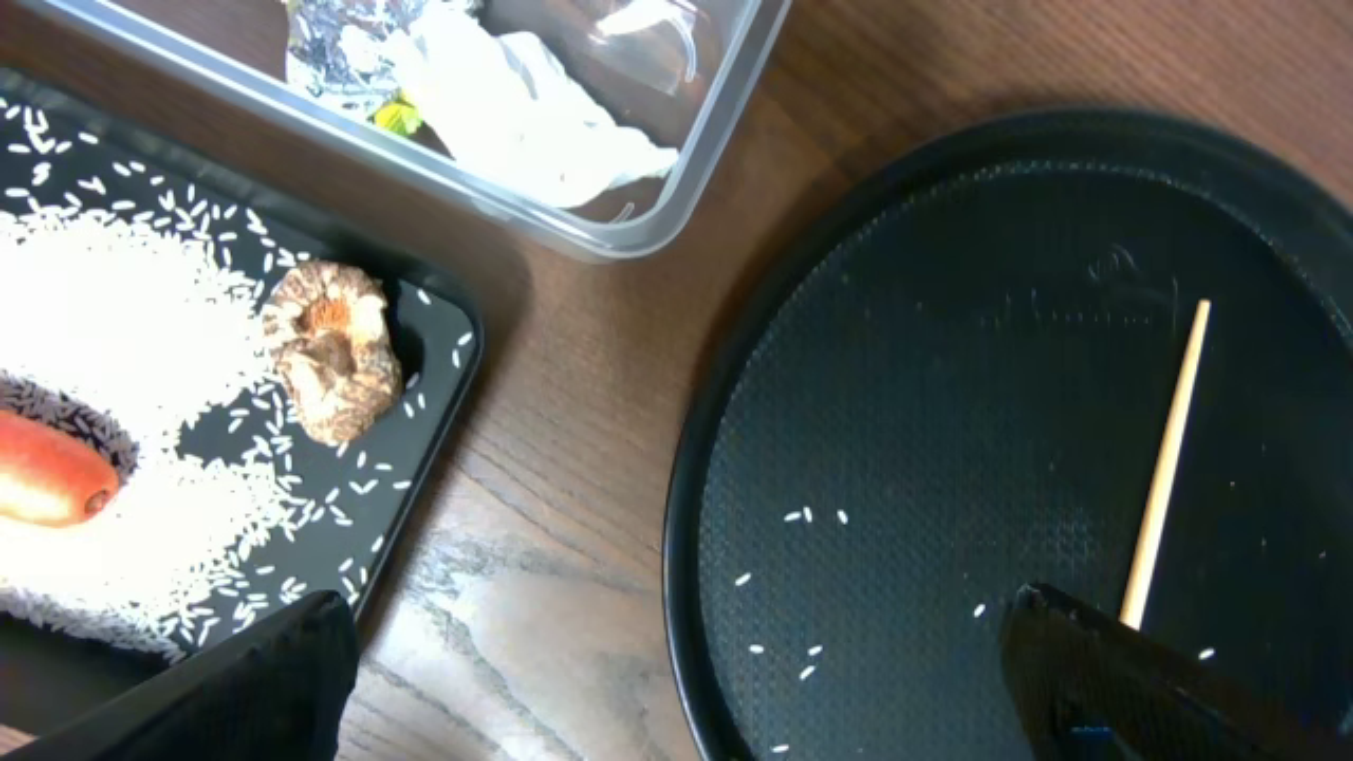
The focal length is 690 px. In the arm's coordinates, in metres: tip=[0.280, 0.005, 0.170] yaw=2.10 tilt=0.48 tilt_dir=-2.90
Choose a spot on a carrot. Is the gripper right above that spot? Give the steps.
Carrot: pixel (58, 483)
Where the gripper would land: (613, 468)
Error right in the image ≈ -0.187 m
Error up in the image ≈ -0.002 m
Image right, in the arm's axes = (cos(yaw), sin(yaw)) = (cos(2.10), sin(2.10)) = (-0.505, 0.863)
Image up, in the arm's axes = (-sin(yaw), cos(yaw)) = (-0.863, -0.505)
Move = error right × image right + error up × image up = -0.187 × (-0.505, 0.863) + (-0.002) × (-0.863, -0.505) = (0.096, -0.160) m
New position = tip + move = (0.280, 0.005) + (0.096, -0.160) = (0.376, -0.155) m
Length of the move = √(0.096² + (-0.160)²) = 0.187 m
Lined up (within 0.02 m)? 0.187 ≥ 0.02, so no
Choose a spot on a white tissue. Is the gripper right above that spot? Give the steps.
White tissue: pixel (529, 134)
Where the gripper would land: (613, 468)
Error right in the image ≈ -0.033 m
Error up in the image ≈ 0.122 m
Image right, in the arm's axes = (cos(yaw), sin(yaw)) = (cos(2.10), sin(2.10)) = (-0.505, 0.863)
Image up, in the arm's axes = (-sin(yaw), cos(yaw)) = (-0.863, -0.505)
Move = error right × image right + error up × image up = -0.033 × (-0.505, 0.863) + 0.122 × (-0.863, -0.505) = (-0.089, -0.090) m
New position = tip + move = (0.280, 0.005) + (-0.089, -0.090) = (0.191, -0.085) m
Length of the move = √((-0.089)² + (-0.090)²) = 0.127 m
Lined up (within 0.02 m)? 0.127 ≥ 0.02, so no
